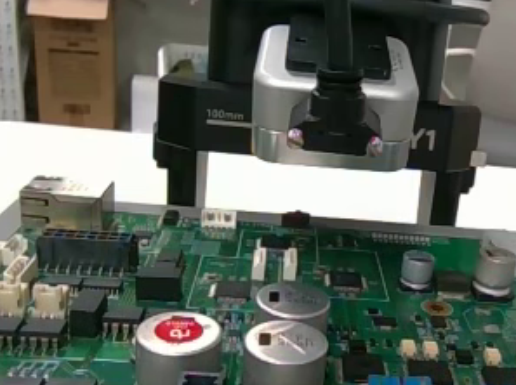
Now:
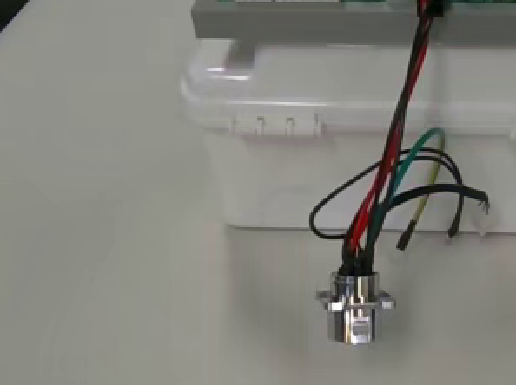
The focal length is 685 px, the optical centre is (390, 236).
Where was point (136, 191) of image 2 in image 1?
out of view
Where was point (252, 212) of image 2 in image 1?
out of view
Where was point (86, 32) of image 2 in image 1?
out of view
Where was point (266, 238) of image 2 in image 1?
out of view
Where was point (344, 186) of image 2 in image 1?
out of view
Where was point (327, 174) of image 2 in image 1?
out of view
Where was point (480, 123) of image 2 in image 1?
out of view
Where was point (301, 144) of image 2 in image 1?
out of view
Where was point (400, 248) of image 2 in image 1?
out of view
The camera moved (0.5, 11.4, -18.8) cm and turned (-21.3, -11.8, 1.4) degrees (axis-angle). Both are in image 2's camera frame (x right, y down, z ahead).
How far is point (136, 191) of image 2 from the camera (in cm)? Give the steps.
Same point in image 1: out of view, so can't triangulate
Depth by eye ≈ 45.1 cm
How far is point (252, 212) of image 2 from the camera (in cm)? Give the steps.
Same point in image 1: out of view, so can't triangulate
Depth by eye ≈ 41.3 cm
